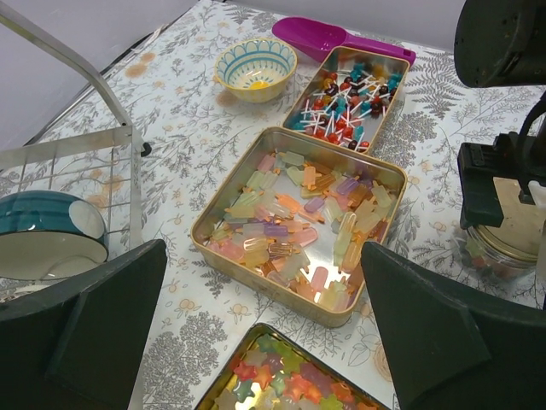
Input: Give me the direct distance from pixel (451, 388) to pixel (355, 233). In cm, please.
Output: 30.2 cm
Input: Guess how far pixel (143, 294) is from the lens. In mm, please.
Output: 124 mm
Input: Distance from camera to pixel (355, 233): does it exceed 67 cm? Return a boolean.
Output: False
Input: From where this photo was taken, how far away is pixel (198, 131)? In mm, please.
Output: 509 mm
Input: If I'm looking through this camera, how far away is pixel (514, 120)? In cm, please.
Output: 45.6 cm
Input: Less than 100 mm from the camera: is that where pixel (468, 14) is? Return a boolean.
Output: False
